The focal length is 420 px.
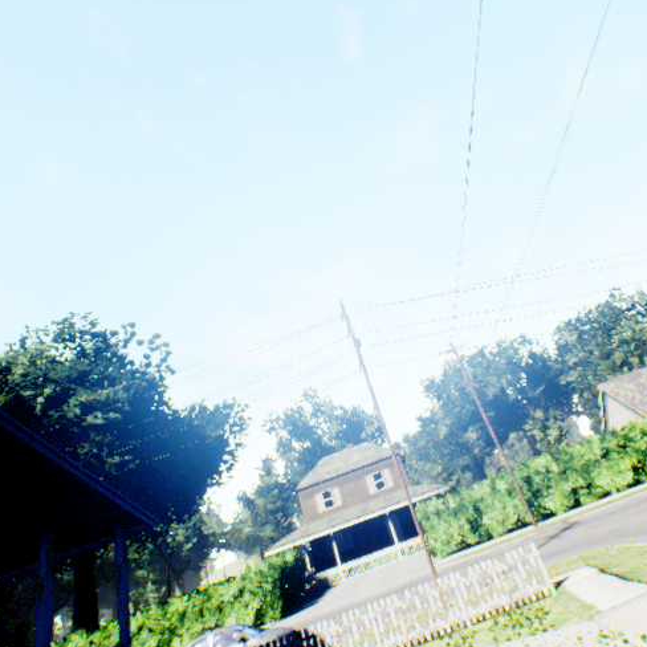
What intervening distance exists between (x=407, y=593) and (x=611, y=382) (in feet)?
129

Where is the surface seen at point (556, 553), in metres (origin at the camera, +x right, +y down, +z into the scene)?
(9.09, 8.88, 16.55)

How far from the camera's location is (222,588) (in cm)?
2789

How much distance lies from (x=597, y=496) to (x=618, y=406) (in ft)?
62.6

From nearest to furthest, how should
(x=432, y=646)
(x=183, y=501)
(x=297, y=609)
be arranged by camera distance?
1. (x=432, y=646)
2. (x=297, y=609)
3. (x=183, y=501)

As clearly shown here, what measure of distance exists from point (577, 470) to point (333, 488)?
21.5m

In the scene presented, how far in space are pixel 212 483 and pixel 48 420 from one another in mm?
21005

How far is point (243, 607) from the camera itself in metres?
27.4

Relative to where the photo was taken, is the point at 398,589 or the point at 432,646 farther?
the point at 398,589

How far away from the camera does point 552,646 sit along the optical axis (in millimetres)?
8497

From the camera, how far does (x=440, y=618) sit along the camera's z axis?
13592mm

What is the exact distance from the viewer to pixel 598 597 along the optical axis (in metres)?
10.1

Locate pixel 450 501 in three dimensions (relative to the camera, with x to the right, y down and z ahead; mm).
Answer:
(8215, 11310, 27505)

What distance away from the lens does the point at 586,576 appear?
39.4 feet

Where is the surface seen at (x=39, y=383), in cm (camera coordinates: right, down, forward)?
(-3101, 644, 4993)

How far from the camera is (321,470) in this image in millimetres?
43082

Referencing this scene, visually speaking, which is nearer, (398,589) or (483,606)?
(483,606)

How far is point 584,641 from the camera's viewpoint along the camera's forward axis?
830cm

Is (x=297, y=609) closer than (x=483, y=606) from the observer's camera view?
No

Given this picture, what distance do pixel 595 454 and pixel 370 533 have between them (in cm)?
2098

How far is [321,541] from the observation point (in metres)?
39.8

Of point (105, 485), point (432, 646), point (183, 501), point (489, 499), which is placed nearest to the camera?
point (105, 485)

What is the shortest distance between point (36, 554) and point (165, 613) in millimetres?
22743
